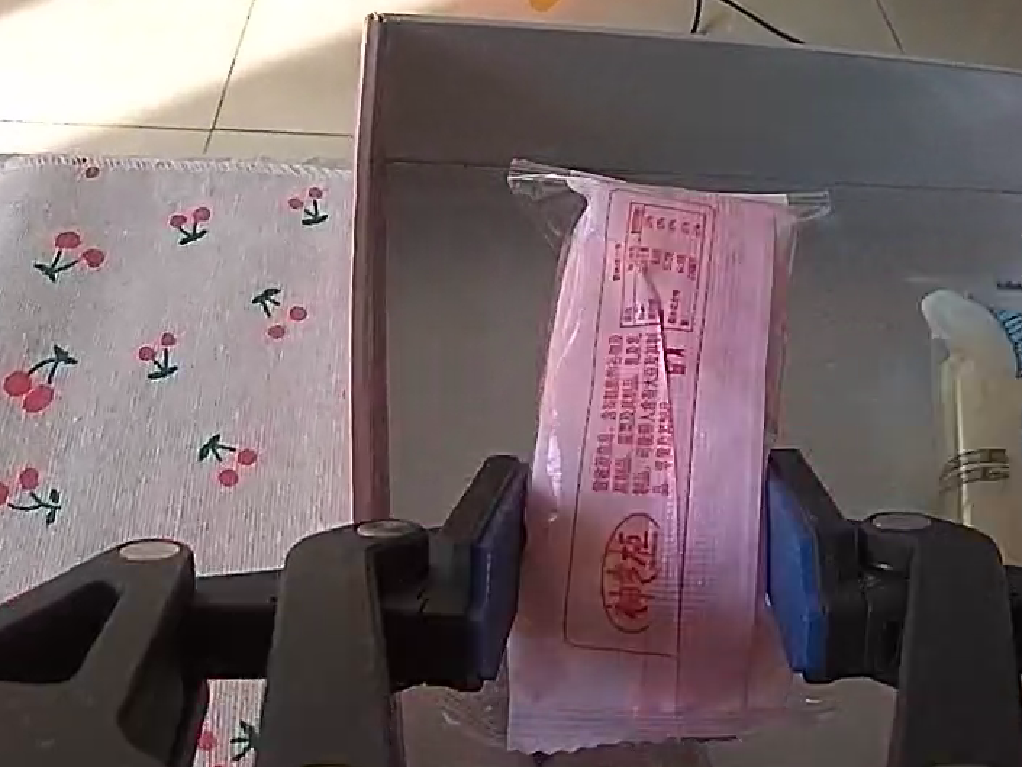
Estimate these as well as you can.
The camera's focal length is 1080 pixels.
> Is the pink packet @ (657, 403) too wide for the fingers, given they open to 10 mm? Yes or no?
Yes
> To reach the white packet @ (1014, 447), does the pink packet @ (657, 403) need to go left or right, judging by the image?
Right
